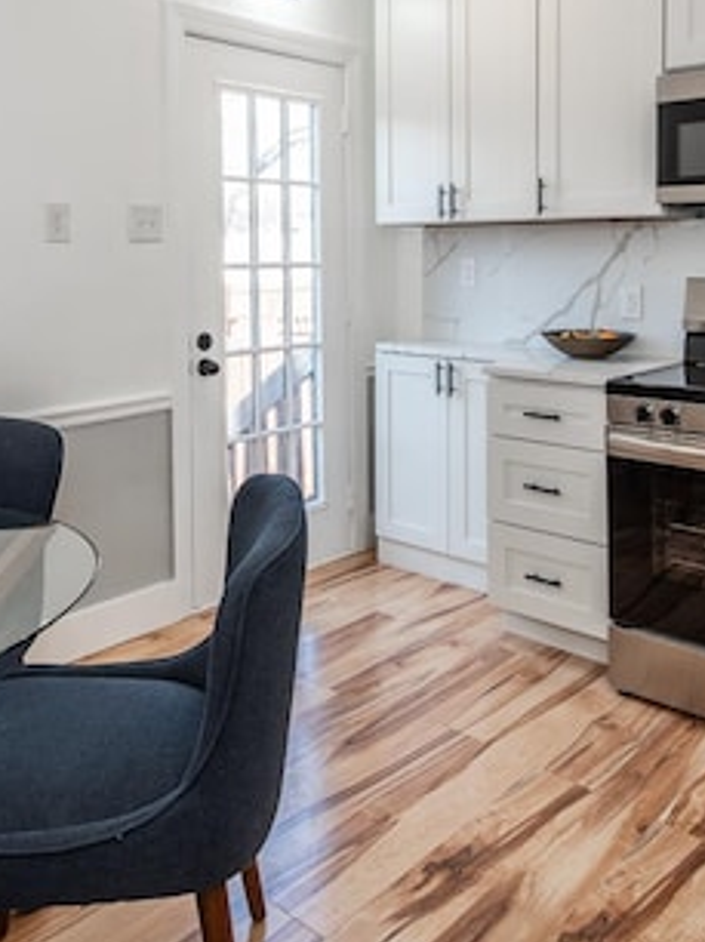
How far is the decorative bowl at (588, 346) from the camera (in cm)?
349.6
